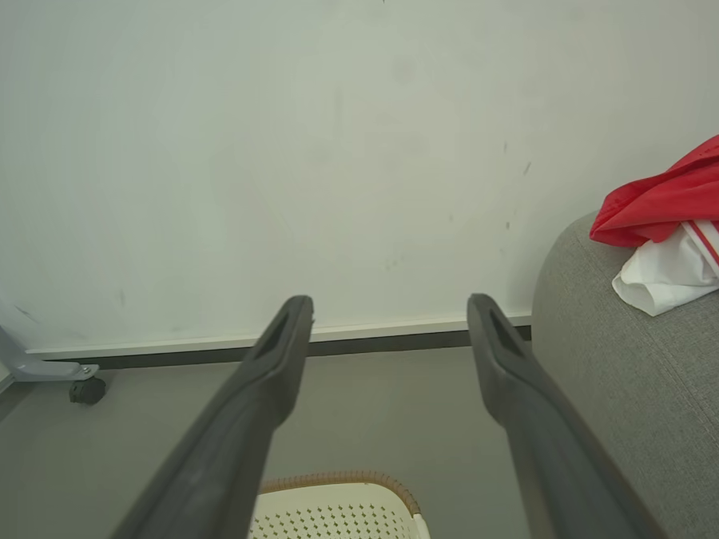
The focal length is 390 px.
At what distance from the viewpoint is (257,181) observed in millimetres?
649

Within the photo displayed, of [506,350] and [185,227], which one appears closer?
[506,350]

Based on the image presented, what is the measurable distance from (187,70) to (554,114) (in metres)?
0.52

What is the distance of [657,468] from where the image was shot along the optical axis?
0.23m

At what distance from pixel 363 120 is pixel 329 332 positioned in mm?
394

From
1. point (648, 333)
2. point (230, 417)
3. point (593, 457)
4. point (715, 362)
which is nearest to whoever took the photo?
point (593, 457)

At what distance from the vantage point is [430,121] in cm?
55.6

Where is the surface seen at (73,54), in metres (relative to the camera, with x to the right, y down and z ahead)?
(-0.409, -0.307, 0.604)

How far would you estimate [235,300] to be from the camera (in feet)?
2.54

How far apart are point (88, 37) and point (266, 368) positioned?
27.70 inches

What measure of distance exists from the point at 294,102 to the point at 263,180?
0.13 m

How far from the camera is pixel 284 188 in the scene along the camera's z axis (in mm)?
646

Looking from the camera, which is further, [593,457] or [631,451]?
[631,451]

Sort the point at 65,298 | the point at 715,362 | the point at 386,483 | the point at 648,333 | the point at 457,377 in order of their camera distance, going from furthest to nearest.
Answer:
the point at 65,298, the point at 457,377, the point at 386,483, the point at 648,333, the point at 715,362

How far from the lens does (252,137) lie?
0.62 meters

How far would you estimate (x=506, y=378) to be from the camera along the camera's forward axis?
80 mm

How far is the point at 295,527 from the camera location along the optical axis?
464 millimetres

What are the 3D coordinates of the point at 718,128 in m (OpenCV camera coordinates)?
(0.493, -0.197, 0.480)

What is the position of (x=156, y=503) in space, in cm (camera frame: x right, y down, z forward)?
(-3.2, 3.7, 6.1)

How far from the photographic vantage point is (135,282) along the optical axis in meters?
0.79

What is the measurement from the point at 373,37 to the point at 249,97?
0.20 meters

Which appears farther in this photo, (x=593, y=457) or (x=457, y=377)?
(x=457, y=377)

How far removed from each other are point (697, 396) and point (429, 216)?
1.477 feet
